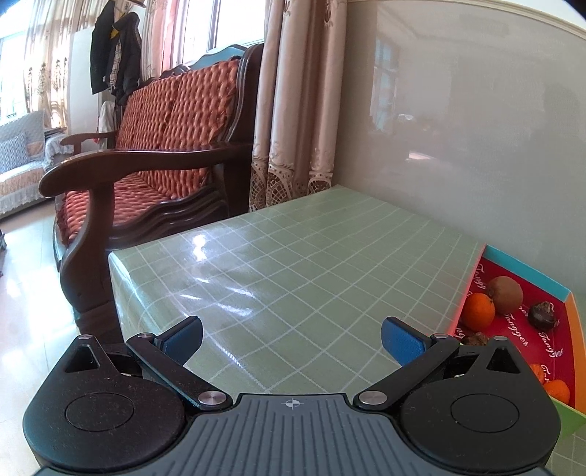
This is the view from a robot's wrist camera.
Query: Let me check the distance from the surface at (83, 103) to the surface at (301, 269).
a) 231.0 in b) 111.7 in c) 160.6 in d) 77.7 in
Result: b) 111.7 in
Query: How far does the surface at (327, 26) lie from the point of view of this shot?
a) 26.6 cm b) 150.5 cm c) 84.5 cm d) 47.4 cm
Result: d) 47.4 cm
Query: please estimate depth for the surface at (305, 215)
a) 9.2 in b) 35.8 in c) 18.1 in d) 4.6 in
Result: c) 18.1 in
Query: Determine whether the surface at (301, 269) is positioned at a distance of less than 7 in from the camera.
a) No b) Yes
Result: a) No
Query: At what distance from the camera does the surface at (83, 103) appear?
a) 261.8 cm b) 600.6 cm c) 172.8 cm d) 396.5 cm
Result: c) 172.8 cm
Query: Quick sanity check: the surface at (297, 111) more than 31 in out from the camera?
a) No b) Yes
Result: a) No
